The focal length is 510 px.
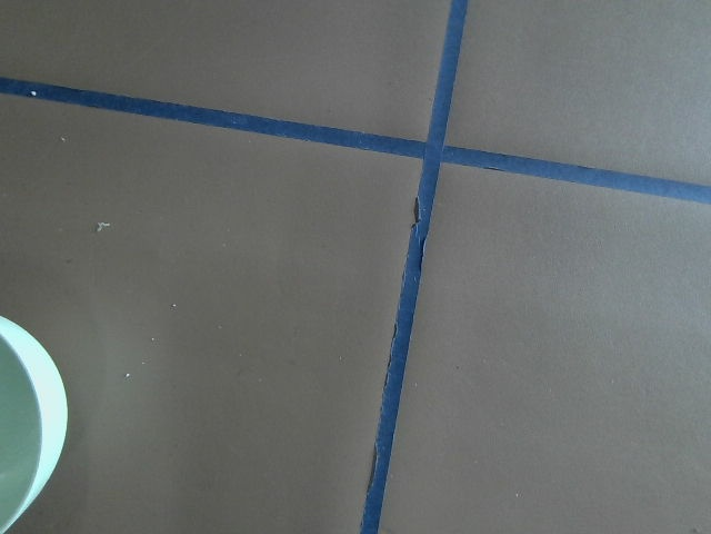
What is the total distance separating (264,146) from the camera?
1.026 feet

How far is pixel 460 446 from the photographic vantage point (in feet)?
0.995

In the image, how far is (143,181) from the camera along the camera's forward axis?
31.6 cm

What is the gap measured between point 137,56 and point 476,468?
0.324m

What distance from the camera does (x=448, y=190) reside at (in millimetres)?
307

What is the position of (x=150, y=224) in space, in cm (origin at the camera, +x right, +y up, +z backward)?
(-12.6, 2.5, -31.5)

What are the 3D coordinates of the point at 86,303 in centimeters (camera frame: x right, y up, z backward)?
(-16.7, -2.3, -31.6)

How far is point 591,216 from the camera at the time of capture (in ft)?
0.993

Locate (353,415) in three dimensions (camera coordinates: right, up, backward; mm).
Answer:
(-2, -90, -307)

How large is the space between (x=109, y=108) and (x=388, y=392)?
0.244 m

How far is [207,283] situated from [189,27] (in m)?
0.158

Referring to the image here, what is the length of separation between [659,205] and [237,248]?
0.252 m

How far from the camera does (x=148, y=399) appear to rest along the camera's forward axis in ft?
1.027

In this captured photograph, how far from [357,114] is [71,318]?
0.215m

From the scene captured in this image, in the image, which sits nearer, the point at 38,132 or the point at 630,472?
the point at 630,472

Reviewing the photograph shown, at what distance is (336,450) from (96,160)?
0.754 feet

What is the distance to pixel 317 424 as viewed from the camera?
0.308 m

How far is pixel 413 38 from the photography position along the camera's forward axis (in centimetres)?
31.0

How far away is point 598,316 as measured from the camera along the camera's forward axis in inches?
11.86

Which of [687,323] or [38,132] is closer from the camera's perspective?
[687,323]
